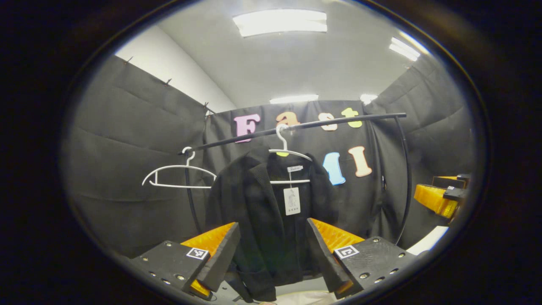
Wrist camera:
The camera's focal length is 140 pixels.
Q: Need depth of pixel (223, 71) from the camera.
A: 6.7 feet
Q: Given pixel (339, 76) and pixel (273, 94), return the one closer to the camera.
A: Pixel (339, 76)
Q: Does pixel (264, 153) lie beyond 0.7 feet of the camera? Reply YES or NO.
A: YES
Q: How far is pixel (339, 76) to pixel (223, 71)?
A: 7.7 feet
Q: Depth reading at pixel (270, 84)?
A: 8.5 feet
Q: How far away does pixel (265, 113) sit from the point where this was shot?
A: 4.9 feet
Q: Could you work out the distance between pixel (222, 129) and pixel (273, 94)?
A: 6.7 feet
